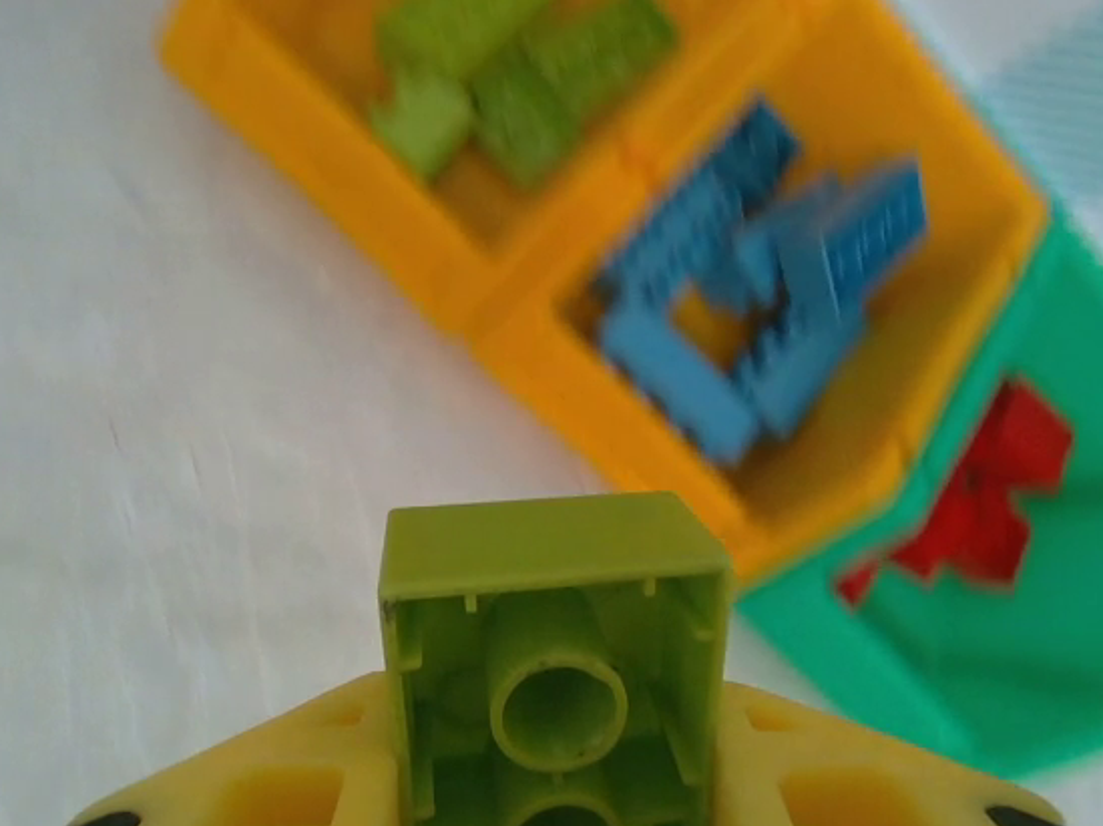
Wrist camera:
What's the actual width across the light blue lego at pixel x=834, y=260?
3.4 cm
What is the true 3D distance from the lime green brick at pixel x=553, y=628 to the light blue lego at pixel x=834, y=260?
23.3 cm
Work out how far the light blue lego at pixel x=834, y=260 is from the camera's viewpoint.
27.2 cm
